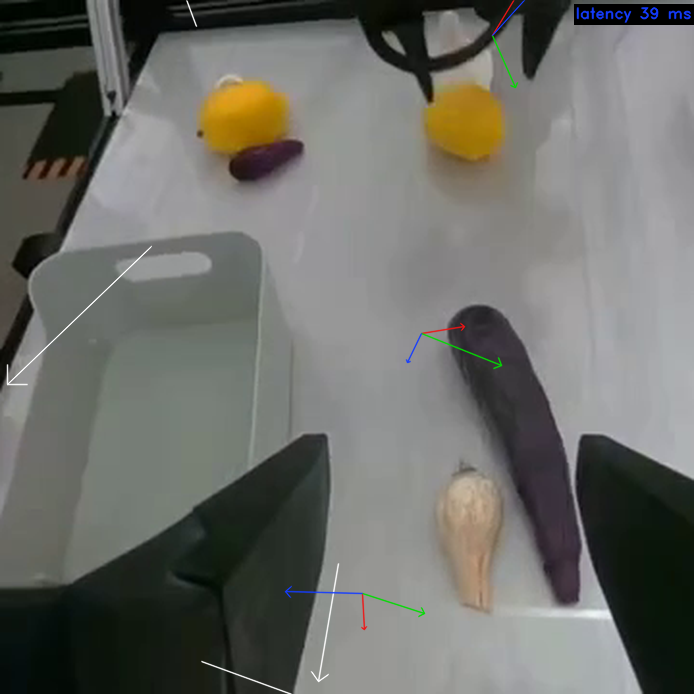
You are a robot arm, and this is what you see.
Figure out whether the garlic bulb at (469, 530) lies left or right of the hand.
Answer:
right
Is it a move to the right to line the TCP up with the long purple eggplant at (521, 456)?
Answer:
yes
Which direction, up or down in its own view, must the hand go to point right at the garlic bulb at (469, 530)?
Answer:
down
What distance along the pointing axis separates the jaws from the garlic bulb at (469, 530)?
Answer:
0.158 meters
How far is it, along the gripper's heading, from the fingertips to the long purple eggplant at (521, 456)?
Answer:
0.187 meters
